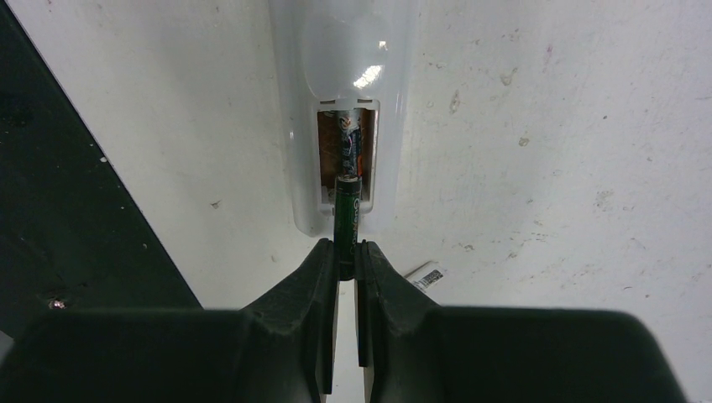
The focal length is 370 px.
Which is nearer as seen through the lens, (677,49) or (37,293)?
(677,49)

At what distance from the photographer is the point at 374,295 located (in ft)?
0.283

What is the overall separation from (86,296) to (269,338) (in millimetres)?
239

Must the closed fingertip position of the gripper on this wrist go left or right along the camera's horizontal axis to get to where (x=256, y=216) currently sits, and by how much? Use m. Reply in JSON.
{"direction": "left", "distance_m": 0.048}

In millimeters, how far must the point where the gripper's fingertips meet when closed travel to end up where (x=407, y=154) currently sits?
57

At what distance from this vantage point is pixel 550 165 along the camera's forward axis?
19.0cm

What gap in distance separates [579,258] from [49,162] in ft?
1.012

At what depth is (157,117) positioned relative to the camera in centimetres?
15.1

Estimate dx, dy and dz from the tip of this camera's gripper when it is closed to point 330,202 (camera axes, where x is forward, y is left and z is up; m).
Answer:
(0.015, 0.007, 0.017)

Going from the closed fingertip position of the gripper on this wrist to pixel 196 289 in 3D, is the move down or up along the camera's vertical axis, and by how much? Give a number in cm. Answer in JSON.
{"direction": "down", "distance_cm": 3.7}

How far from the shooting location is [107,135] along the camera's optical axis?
0.154 meters

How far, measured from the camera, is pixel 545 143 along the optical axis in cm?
18.0

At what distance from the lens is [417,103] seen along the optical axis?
159mm

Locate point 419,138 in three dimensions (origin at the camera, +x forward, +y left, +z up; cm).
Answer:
(17.0, -3.1, 2.9)

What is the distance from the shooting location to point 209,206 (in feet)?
0.609

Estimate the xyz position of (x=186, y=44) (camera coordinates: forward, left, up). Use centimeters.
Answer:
(13.3, 6.1, 5.8)

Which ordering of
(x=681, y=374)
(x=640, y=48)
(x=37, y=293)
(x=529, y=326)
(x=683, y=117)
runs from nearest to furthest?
(x=529, y=326), (x=640, y=48), (x=683, y=117), (x=37, y=293), (x=681, y=374)

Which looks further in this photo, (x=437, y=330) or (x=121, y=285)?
(x=121, y=285)

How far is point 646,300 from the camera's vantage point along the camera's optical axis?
0.299 meters

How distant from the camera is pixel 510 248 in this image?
23.3 cm

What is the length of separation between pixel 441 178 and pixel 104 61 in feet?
0.504

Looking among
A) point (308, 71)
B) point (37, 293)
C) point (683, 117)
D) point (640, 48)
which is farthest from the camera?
point (37, 293)

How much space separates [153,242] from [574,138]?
8.92 inches

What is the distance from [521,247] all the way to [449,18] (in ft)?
0.510

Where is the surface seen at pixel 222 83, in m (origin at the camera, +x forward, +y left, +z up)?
(0.144, 0.052, 0.047)

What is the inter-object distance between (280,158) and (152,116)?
0.055 meters

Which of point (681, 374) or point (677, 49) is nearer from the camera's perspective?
point (677, 49)
